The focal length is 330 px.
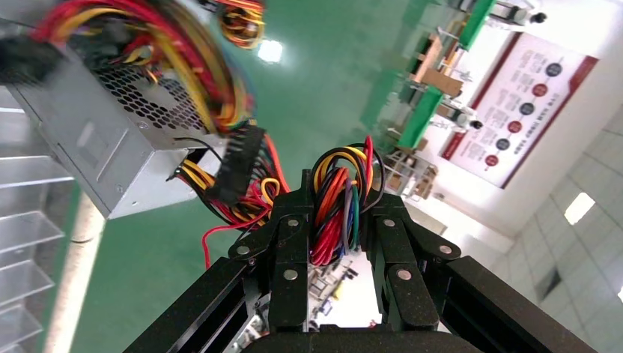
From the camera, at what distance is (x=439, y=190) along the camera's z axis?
36.277ft

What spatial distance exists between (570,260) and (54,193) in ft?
27.58

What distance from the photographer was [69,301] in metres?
0.42

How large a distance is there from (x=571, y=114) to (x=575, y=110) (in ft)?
0.41

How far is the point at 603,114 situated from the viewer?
882.9 centimetres

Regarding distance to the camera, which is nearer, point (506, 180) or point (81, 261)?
point (81, 261)

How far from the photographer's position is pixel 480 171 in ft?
34.45

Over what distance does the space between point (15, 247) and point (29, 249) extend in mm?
15

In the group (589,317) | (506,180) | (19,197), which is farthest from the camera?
(506,180)

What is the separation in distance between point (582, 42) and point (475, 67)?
8.614 feet

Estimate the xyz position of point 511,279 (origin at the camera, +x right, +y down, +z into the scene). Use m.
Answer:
(5.332, 2.731, 8.561)

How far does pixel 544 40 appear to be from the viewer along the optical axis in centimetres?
914.8

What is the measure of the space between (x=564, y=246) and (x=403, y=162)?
439.1cm

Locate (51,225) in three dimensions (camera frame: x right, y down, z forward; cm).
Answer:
(-31.9, 6.1, 39.8)

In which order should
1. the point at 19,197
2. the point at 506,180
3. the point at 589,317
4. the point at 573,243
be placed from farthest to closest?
the point at 506,180, the point at 573,243, the point at 589,317, the point at 19,197

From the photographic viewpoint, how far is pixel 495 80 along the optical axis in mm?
9900

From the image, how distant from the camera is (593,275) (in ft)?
18.23

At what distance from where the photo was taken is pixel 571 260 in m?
6.45

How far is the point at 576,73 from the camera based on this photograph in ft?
29.48

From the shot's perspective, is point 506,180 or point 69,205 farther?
point 506,180

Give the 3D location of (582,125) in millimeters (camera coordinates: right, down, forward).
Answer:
(7645, -1439, 9085)

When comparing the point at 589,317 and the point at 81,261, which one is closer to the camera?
the point at 81,261

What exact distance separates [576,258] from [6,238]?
832.9 centimetres
